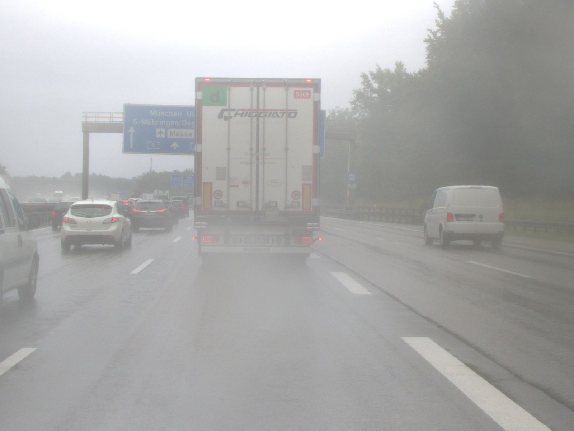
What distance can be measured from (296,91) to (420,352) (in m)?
13.7

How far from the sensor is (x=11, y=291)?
14.4 m

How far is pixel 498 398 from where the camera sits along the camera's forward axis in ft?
30.9

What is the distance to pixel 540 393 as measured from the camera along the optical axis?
31.3 ft

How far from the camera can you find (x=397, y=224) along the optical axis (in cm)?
2512

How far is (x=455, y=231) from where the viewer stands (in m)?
37.1

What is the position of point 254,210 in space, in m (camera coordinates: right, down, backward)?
(-0.66, -0.10, -25.14)

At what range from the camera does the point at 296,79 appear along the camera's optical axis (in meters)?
25.2

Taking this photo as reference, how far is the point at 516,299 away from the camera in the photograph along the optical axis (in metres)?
36.9

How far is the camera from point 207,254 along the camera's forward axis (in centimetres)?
2514

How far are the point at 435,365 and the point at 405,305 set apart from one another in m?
13.8

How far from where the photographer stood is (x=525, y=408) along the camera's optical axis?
898 centimetres

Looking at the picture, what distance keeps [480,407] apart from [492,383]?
1143 millimetres

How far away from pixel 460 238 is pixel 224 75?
14434 mm

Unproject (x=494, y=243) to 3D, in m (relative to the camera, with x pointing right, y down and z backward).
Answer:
(6.25, 0.84, -37.08)

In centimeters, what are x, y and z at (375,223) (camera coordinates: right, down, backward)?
(180, 16, -2514)

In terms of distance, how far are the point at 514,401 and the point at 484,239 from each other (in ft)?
92.1
